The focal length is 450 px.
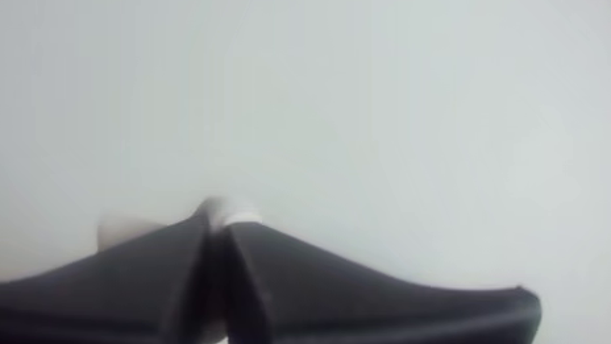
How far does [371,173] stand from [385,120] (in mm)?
64

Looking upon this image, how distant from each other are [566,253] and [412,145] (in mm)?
324

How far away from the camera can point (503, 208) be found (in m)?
0.571

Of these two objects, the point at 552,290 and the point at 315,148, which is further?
the point at 552,290

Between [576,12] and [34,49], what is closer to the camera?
[34,49]

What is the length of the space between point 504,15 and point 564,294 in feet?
1.406

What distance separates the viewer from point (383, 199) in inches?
21.53

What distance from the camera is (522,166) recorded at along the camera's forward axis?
564mm

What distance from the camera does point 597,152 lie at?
585mm

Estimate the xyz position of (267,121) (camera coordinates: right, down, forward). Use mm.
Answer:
(-43, -57, 513)

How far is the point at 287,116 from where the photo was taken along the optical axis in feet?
1.689

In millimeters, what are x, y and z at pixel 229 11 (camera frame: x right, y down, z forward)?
(-83, -182, 485)

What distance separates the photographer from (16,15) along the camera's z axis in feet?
1.467

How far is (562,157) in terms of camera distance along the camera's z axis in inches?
22.57

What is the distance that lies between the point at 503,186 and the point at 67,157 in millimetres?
555

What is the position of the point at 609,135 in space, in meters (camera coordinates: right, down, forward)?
(0.476, -0.035, 0.585)

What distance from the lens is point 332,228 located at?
54.4cm

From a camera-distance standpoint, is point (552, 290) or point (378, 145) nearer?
point (378, 145)

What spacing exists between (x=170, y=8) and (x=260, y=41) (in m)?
0.111

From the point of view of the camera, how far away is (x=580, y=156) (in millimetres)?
579

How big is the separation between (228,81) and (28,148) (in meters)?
0.264
